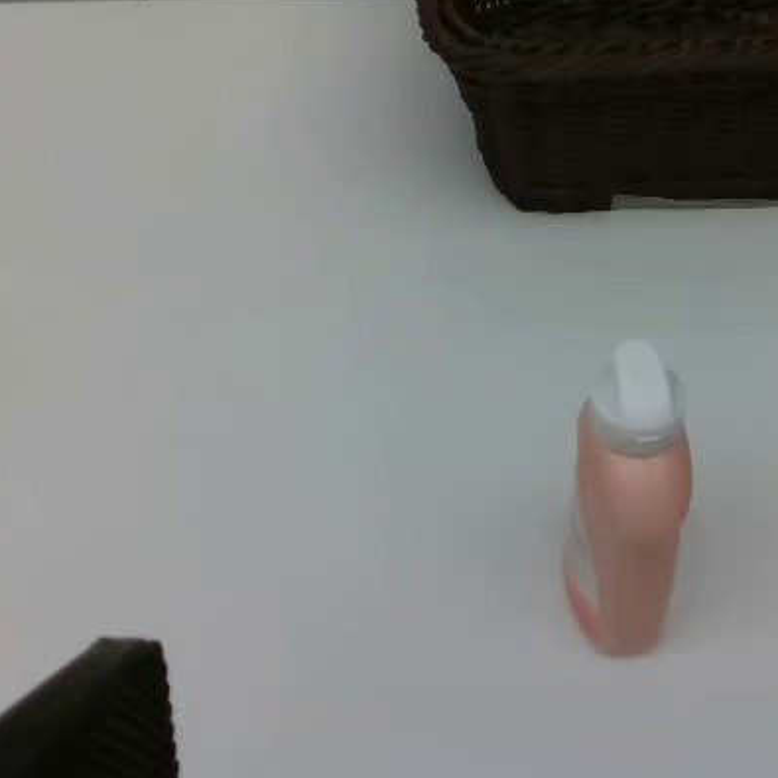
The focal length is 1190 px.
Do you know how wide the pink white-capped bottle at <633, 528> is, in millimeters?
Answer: 34
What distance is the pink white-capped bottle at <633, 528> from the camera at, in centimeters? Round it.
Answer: 34
